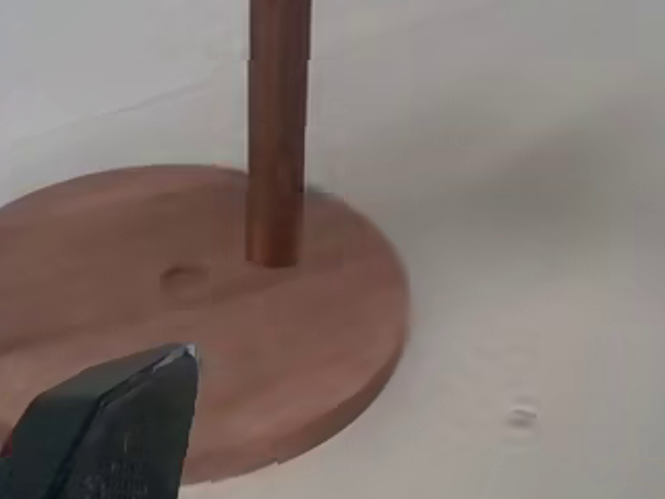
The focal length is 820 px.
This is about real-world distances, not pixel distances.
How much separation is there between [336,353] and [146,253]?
7.2 cm

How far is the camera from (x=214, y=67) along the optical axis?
40.6cm

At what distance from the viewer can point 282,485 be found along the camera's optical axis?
202 mm

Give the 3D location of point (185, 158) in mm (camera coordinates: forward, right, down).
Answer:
(330, -57, -35)

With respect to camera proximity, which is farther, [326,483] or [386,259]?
[386,259]

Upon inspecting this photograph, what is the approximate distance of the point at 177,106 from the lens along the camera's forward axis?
36.7cm

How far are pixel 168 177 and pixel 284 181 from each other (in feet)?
0.263

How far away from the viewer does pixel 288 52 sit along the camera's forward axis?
208 mm

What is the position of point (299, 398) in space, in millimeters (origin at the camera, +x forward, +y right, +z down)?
(215, -8, 39)

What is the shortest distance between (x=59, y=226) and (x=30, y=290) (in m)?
0.033

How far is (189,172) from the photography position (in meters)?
0.302

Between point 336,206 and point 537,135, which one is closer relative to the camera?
point 336,206

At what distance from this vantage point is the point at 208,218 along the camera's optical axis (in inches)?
10.98

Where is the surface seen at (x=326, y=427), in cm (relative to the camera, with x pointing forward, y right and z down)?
(21.4, -0.1, 4.7)

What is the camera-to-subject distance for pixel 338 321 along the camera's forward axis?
241 mm

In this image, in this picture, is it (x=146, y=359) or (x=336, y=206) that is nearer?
(x=146, y=359)

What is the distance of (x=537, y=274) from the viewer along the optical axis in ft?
0.935

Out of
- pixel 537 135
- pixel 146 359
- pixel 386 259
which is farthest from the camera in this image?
pixel 537 135

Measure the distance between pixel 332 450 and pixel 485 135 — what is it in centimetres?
20.4

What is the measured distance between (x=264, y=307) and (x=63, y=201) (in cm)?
8.5

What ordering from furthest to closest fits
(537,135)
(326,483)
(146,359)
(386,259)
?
(537,135) > (386,259) > (326,483) > (146,359)

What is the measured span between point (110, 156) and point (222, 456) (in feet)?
0.532

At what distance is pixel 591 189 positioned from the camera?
340 mm
